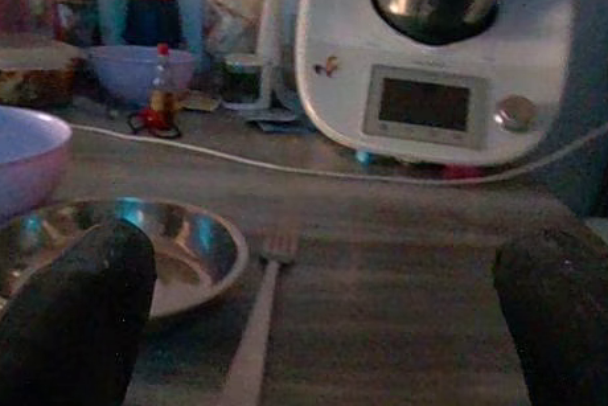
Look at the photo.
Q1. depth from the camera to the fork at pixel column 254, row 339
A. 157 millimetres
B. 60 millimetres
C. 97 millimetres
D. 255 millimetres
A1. D.

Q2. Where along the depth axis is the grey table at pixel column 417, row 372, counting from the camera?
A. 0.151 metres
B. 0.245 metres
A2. B.

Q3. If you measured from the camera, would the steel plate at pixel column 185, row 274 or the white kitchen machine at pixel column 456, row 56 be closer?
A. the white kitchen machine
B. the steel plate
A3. B.

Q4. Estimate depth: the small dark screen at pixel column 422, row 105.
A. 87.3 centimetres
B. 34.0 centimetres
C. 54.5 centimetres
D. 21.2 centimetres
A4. C.

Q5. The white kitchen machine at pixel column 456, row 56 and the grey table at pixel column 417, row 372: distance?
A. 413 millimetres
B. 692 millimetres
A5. A.

